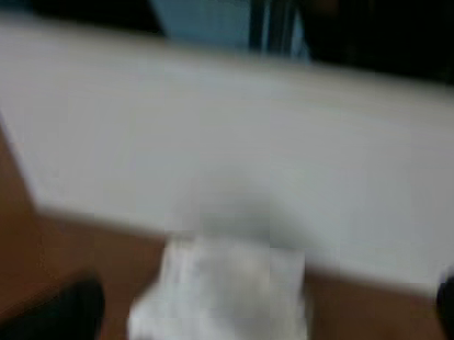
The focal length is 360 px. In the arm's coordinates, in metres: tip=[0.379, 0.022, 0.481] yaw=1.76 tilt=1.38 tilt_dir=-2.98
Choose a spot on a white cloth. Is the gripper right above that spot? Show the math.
White cloth: at (220, 301)
Spot straight below the gripper: below the picture
Error right in the picture ≈ -0.022 m
Error up in the picture ≈ 0.214 m
Picture right, in the arm's axes = (cos(yaw), sin(yaw)) = (cos(1.76), sin(1.76)) = (-0.188, 0.982)
Picture up, in the arm's axes = (-sin(yaw), cos(yaw)) = (-0.982, -0.188)
Move = error right · picture right + error up · picture up = -0.022 · (-0.188, 0.982) + 0.214 · (-0.982, -0.188) = (-0.206, -0.062) m
Target = tip + move = (0.379, 0.022) + (-0.206, -0.062) = (0.173, -0.040) m
Distance to move = √((-0.206)² + (-0.062)²) = 0.215 m
Lined up (within 0.02 m)? 0.215 ≥ 0.02, so no
